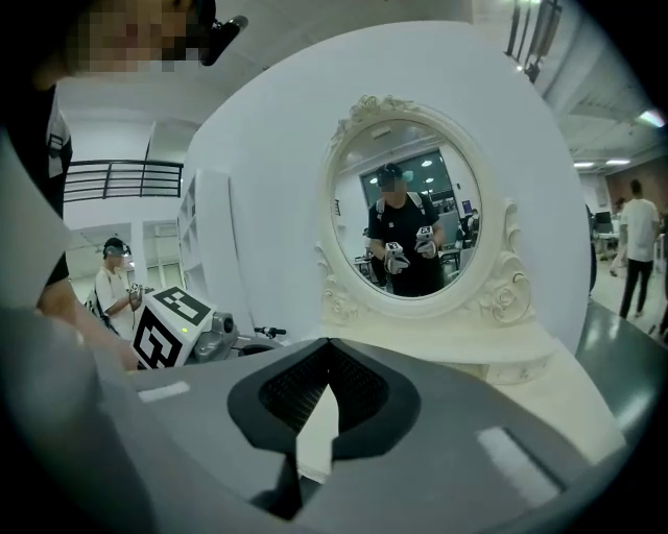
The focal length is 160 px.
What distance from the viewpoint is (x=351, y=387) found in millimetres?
77

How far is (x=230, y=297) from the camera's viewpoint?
3.064 feet

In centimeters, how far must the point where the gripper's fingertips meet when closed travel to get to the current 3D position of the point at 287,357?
3.3

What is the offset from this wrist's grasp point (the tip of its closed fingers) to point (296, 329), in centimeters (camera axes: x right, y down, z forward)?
(-17.6, 29.4, 66.6)

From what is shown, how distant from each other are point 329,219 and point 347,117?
35.7cm

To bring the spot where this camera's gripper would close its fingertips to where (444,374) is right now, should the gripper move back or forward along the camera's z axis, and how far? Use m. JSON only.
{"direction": "back", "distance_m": 0.051}

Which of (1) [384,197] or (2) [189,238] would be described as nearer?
(1) [384,197]

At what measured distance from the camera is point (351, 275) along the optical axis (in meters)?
0.51

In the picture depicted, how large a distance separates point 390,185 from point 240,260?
1.01m

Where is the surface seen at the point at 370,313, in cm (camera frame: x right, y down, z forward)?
(12.7, 17.1, 50.5)

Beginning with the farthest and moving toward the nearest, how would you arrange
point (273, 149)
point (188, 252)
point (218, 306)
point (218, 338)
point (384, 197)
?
point (188, 252), point (218, 306), point (273, 149), point (384, 197), point (218, 338)

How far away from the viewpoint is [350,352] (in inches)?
3.39

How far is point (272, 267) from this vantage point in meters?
0.81

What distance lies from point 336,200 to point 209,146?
5.963 ft

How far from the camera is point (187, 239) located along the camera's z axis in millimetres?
1046

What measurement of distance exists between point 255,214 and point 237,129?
79.2 centimetres

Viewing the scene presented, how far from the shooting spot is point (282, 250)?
0.76 m

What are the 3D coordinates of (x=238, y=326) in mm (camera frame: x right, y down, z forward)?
(-641, 444, 945)

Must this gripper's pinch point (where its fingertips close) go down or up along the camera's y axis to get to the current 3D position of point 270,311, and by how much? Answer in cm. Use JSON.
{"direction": "down", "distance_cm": 23.8}

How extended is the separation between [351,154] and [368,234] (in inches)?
11.04

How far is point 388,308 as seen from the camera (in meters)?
0.45

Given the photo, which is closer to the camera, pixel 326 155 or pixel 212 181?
pixel 326 155

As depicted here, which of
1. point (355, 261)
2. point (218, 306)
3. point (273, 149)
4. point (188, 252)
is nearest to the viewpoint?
point (355, 261)

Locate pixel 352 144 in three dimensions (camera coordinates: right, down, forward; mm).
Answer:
(68, -397, 455)

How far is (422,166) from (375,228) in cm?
23.6

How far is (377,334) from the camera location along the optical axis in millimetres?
473

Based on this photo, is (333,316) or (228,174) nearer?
(333,316)
